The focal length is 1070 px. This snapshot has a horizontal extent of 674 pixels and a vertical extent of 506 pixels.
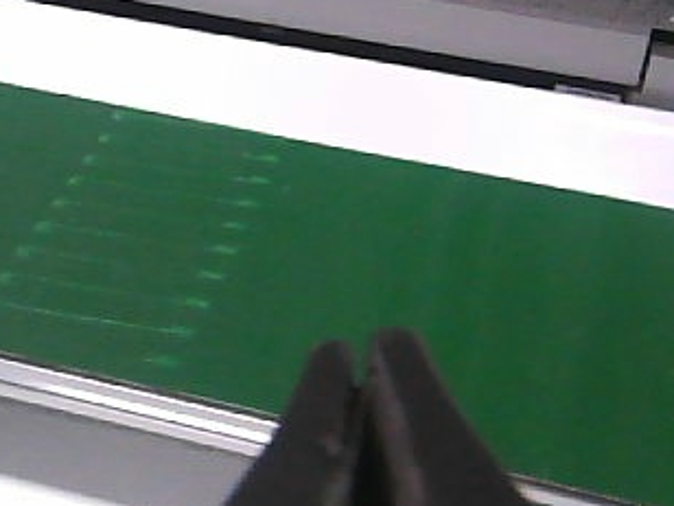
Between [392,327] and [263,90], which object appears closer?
[392,327]

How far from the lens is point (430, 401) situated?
9.9 centimetres

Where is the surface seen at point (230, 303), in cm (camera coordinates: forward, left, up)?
(40.7, 3.9, -1.8)

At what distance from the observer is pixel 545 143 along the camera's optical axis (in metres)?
0.597

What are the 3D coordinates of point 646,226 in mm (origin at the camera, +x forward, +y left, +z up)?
(444, -127, 11)

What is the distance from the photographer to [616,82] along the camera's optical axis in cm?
62.8

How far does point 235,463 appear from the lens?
0.445 metres

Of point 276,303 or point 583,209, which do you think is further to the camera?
point 583,209

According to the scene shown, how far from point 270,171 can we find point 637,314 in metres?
0.161

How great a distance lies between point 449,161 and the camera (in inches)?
22.92

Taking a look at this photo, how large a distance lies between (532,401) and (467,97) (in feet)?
0.938

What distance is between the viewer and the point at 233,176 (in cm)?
45.8

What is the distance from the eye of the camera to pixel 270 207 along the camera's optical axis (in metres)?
0.445

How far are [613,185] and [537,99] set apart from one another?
0.082 meters

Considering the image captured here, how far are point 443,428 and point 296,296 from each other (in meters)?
0.317

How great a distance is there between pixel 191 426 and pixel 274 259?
0.074 m

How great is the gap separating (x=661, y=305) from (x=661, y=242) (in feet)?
0.115

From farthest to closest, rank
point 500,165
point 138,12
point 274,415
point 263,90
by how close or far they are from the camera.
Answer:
1. point 138,12
2. point 263,90
3. point 500,165
4. point 274,415

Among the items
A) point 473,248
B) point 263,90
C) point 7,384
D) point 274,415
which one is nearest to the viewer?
point 274,415

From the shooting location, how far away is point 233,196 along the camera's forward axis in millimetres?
449

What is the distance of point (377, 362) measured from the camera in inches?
4.26

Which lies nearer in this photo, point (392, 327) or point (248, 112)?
point (392, 327)

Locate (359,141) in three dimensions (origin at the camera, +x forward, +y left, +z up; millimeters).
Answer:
(592, -13, 61)
